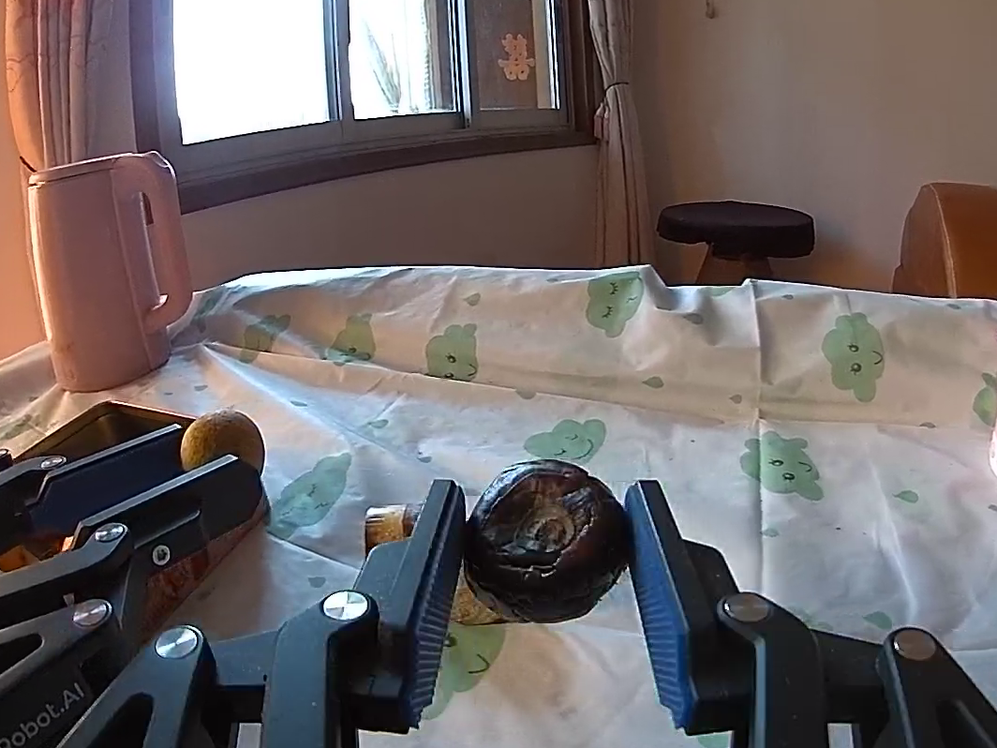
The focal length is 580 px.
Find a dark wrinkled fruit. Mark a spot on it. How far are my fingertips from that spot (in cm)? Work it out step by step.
Where the fingertips would meet: at (545, 505), depth ≈ 12.9 cm
Dark wrinkled fruit: at (545, 536), depth ≈ 10.8 cm
Forward = object depth - fingertip depth = 10.8 - 12.9 = -2.1 cm
Right of the fingertips ≈ 0.0 cm
Down from the fingertips ≈ 0.0 cm
Straight-line distance = √(forward² + right² + down²) = √((-2.1)² + 0.0² + 0.0²) = 2.1 cm
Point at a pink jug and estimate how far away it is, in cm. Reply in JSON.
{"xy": [109, 270], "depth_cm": 41.6}
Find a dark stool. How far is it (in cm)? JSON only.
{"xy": [744, 236], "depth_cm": 187.3}
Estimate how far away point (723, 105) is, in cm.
223.9
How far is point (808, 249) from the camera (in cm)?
190.0
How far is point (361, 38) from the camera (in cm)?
147.3
